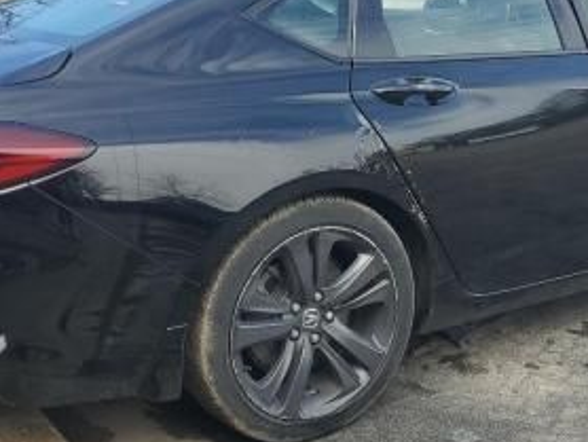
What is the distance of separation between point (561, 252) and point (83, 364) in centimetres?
168

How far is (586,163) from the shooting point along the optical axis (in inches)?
147

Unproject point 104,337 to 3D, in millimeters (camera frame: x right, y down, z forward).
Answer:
(-494, 303, 2999)

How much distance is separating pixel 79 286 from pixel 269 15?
1.00 meters

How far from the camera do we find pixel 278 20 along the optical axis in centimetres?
333

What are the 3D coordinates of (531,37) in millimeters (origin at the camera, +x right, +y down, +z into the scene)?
(816, -631, 3763)

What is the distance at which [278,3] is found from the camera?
11.0 ft

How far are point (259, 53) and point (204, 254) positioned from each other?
2.06 feet

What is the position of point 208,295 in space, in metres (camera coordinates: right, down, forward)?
(-0.23, 0.20, 3.10)

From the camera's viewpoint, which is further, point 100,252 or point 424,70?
point 424,70

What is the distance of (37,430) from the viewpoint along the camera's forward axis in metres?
3.35

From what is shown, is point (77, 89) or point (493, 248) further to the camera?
point (493, 248)

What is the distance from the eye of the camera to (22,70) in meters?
3.04

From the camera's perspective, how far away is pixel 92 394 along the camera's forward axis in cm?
307

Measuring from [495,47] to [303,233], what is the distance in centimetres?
102

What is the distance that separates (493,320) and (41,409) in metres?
1.78

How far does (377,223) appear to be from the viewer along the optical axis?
334 cm

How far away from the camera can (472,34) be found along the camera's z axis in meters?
3.66

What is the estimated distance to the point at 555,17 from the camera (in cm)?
383

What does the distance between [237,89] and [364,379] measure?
975 mm

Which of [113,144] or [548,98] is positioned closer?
[113,144]
